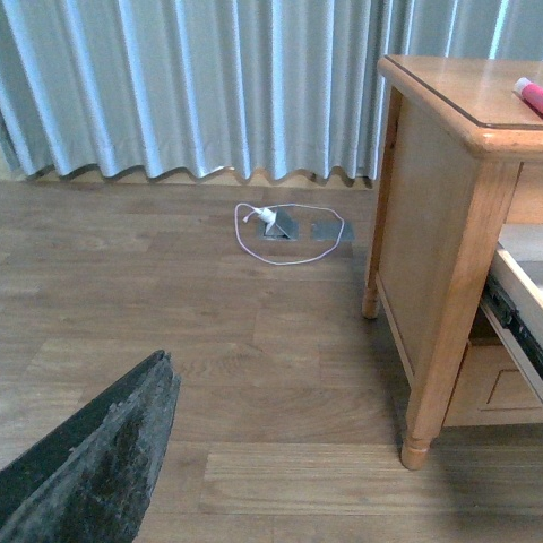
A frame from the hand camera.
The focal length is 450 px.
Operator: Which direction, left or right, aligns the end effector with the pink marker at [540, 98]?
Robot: Right
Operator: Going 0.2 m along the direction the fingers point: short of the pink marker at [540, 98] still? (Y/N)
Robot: Y
